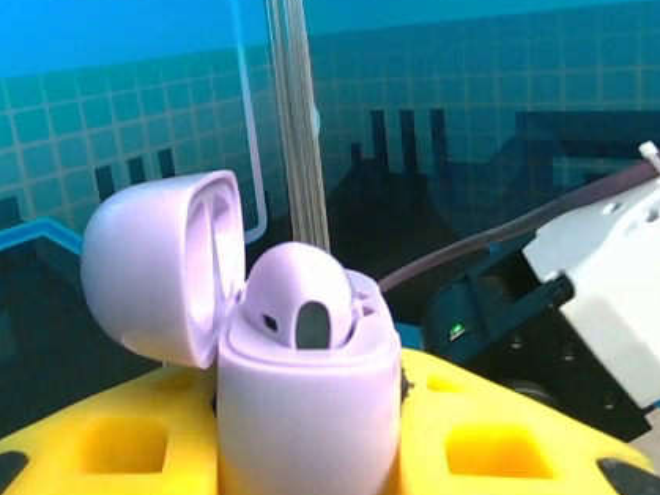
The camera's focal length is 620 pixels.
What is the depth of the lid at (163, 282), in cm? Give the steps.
Actual span ≈ 2.0 cm
Opposite edges: (158, 182), (168, 362)
Span in pixels = √((168 - 158)² + (362 - 182)²) = 180 px
Distance = focal length · actual span / span in pixels = 620 · 2.0 / 180 = 6.9 cm
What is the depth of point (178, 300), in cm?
6.3
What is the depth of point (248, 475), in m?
0.060
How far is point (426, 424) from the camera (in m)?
0.066
